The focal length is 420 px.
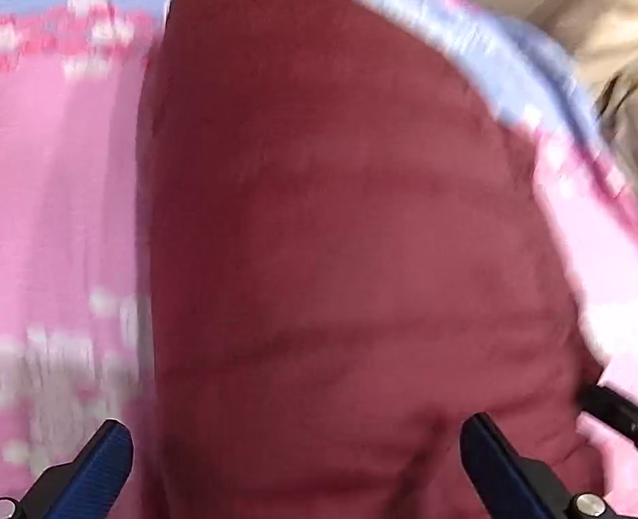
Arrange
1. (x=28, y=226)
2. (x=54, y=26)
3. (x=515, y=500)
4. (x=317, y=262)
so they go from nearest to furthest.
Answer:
1. (x=515, y=500)
2. (x=317, y=262)
3. (x=28, y=226)
4. (x=54, y=26)

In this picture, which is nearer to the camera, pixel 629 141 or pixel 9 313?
pixel 9 313

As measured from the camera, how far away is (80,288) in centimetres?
16.3

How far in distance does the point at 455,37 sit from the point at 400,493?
630mm

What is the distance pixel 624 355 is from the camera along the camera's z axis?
1.307ft

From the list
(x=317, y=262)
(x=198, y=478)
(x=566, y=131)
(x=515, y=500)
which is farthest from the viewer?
(x=566, y=131)

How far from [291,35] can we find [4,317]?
0.183 m

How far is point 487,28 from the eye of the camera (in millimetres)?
602

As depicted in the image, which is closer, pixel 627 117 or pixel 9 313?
pixel 9 313

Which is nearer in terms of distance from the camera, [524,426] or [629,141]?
[524,426]

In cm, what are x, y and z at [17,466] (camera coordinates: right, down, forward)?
(-11.1, 7.4, 11.2)

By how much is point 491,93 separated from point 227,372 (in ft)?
1.857

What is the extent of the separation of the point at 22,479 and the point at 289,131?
0.547 feet

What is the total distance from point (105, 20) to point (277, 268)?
30.0cm

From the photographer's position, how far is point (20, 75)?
21.1 cm

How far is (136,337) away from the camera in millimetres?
164

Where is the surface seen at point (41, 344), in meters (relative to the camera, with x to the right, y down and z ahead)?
(-0.113, 0.032, 0.142)

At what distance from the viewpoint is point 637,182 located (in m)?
0.646

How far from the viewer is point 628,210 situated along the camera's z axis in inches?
24.20

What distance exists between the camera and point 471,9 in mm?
618

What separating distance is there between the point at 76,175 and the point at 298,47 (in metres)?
0.130

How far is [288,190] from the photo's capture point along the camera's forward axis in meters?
0.145

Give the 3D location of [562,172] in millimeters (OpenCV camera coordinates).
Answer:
(364, -138, 547)
